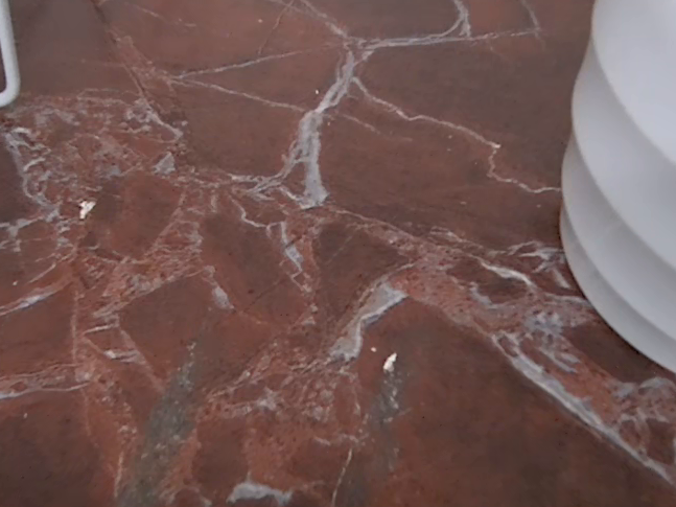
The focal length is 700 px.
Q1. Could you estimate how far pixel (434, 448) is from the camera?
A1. ~7.2 inches.

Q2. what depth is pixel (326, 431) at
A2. ~7.2 inches.

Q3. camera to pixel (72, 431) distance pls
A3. ~6.9 inches.

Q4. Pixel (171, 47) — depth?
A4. ~10.3 inches.

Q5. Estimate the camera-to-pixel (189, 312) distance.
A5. ~7.8 inches.

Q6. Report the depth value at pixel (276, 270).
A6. ~8.2 inches.

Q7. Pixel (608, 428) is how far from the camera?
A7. ~7.6 inches.

